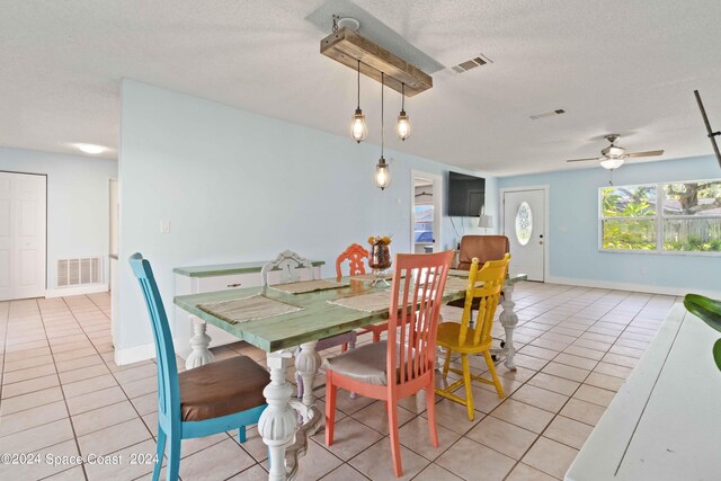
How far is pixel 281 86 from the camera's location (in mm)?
2936

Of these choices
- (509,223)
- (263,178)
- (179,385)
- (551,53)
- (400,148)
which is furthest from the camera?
(509,223)

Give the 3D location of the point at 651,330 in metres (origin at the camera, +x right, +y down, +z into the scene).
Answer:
(3.21, 0.99, 3.84)

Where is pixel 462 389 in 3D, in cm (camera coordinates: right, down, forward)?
(72, 105, 247)

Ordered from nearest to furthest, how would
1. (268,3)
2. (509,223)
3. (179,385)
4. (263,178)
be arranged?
(179,385)
(268,3)
(263,178)
(509,223)

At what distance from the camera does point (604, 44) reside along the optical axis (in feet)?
7.36

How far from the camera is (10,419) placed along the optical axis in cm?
208

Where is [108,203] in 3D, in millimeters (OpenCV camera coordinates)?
(-4371, -645, 6051)

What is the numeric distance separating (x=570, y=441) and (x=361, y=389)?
3.90 ft

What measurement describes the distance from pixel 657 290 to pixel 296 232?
623 cm

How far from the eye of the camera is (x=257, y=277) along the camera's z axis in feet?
10.9

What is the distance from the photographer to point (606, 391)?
2.43m

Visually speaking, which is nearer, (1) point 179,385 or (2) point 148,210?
(1) point 179,385

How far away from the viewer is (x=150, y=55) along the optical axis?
2.44 m

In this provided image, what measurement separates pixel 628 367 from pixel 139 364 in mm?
4011

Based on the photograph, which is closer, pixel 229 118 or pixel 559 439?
pixel 559 439

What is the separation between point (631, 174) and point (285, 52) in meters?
6.58

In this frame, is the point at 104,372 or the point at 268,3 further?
the point at 104,372

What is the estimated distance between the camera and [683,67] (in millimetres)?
2527

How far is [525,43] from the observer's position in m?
2.24

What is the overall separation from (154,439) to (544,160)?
6305 millimetres

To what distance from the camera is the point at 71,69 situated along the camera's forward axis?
8.66 feet

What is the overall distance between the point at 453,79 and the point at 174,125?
96.0 inches
